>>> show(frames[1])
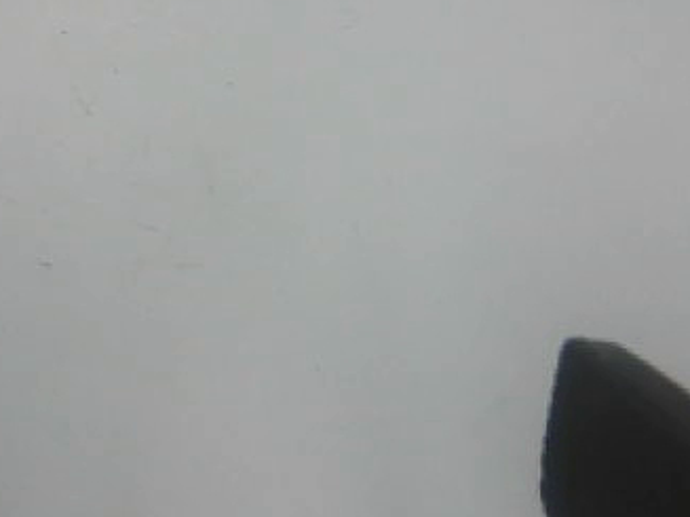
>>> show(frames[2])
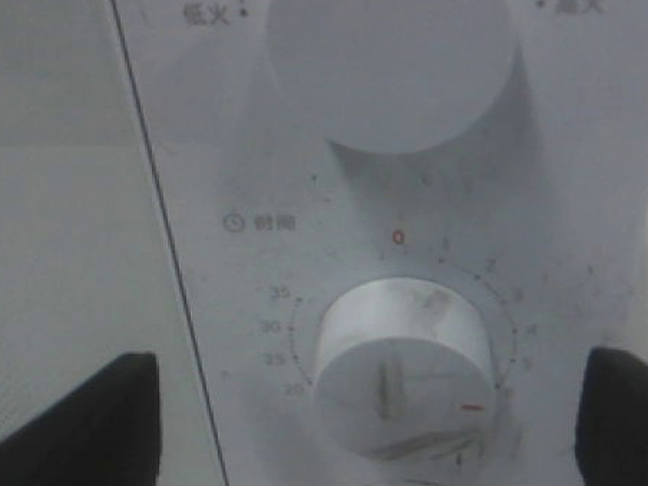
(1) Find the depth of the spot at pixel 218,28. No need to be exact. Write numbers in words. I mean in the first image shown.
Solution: Four hundred ninety-one millimetres
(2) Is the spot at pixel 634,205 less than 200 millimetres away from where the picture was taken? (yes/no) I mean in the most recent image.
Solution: Yes
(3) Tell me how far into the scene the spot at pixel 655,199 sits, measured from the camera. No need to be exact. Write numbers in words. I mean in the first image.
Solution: Four hundred fifty millimetres
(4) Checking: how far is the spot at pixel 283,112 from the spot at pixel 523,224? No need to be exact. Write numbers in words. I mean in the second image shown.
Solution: Fifty-one millimetres
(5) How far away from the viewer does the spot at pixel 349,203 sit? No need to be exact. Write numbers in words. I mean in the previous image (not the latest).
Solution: Four hundred thirty-seven millimetres
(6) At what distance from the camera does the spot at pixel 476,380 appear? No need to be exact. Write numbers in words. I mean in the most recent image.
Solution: One hundred forty millimetres
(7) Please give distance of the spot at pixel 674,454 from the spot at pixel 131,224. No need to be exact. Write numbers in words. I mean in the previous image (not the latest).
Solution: Three hundred forty-seven millimetres
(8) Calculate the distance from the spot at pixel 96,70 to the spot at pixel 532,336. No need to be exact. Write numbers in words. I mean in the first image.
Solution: Two hundred twenty-five millimetres
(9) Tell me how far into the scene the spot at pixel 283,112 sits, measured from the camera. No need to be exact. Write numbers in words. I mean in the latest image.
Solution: One hundred thirty millimetres
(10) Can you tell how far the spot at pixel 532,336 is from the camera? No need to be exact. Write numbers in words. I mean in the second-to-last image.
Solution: Four hundred eight millimetres
